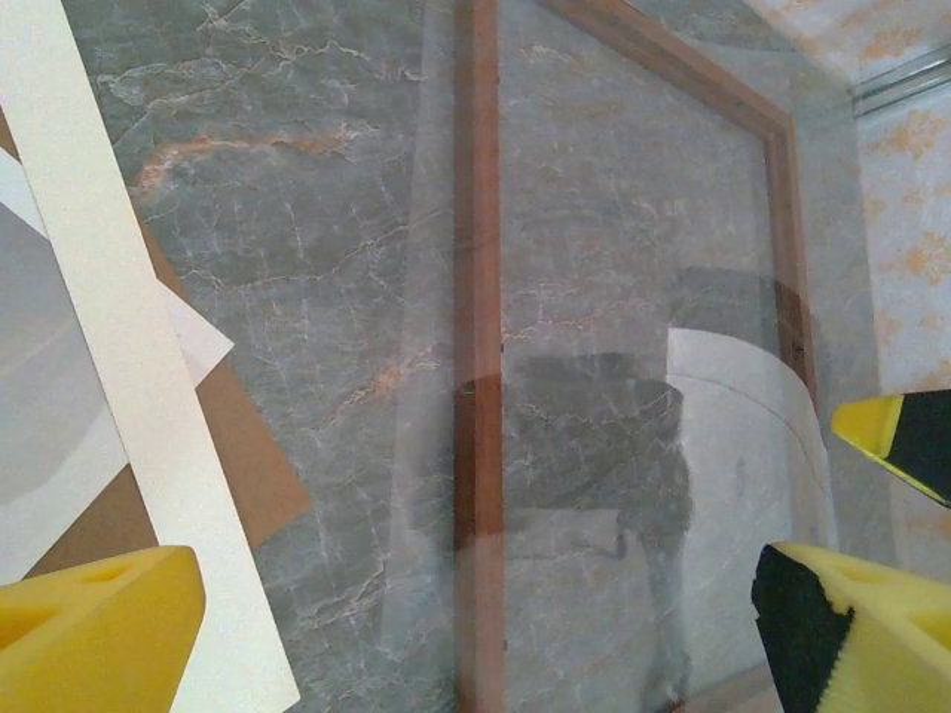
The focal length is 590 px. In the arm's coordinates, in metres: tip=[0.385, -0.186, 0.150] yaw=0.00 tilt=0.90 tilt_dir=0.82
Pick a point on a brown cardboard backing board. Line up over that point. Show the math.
Brown cardboard backing board: at (269, 493)
Where the gripper would land: (222, 512)
Gap right in the image ≈ 0.017 m
Gap up in the image ≈ 0.005 m
Image right, in the arm's axes = (cos(yaw), sin(yaw)) = (cos(0.00), sin(0.00)) = (1.000, 0.000)
Image up, in the arm's axes = (-sin(yaw), cos(yaw)) = (0.000, 1.000)
Move = gap right × image right + gap up × image up = 0.017 × (1.000, 0.000) + 0.005 × (0.000, 1.000) = (0.017, 0.005) m
Goal = tip + move = (0.385, -0.186) + (0.017, 0.005) = (0.402, -0.181) m
Length of the move = √(0.017² + 0.005²) = 0.018 m
Lined up before the move (within 0.02 m)? 0.018 < 0.02, so yes
